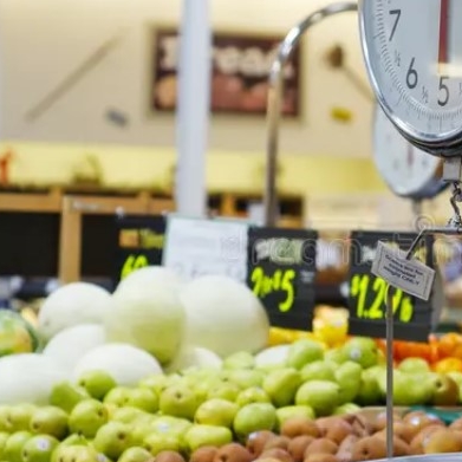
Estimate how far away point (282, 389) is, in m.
3.285
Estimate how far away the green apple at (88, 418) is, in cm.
328.3
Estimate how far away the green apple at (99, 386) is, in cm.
347.9
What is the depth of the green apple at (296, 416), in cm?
315.0
